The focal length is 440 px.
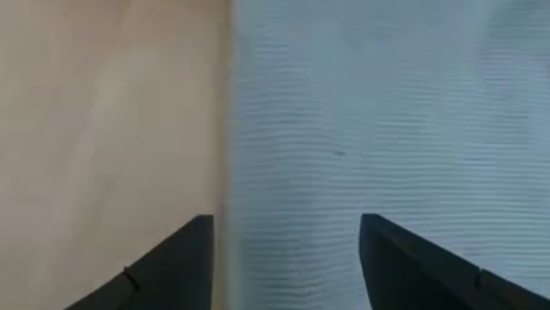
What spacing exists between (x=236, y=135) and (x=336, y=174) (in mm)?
37

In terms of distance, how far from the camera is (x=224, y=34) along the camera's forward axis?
0.485ft

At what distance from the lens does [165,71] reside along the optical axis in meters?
0.140

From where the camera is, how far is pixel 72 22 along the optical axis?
0.434 ft

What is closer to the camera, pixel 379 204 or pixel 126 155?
pixel 126 155

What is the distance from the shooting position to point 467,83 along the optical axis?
0.176 metres

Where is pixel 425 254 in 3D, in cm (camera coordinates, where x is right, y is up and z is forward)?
(2.8, -1.9, 8.3)

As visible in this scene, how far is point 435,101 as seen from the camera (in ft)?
0.559

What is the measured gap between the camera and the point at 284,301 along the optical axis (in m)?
0.141

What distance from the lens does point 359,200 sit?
0.154m

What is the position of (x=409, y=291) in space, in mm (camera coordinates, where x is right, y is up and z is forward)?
(25, -25, 82)

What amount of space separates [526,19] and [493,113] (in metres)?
0.046

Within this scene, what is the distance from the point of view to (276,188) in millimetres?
146

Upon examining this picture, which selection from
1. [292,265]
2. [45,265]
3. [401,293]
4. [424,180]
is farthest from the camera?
[424,180]

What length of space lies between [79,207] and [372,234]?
85 millimetres

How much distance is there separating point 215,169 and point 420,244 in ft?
0.240

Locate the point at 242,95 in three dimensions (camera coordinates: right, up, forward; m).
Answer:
(-0.011, 0.020, 0.147)

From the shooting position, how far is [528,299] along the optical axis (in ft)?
0.218

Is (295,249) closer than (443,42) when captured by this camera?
Yes

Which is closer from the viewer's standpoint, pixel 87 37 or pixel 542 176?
pixel 87 37

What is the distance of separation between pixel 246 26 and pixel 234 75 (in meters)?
0.018

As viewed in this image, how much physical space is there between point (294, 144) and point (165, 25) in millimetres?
58

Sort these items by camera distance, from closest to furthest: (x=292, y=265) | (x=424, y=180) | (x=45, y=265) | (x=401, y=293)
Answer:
(x=401, y=293)
(x=45, y=265)
(x=292, y=265)
(x=424, y=180)
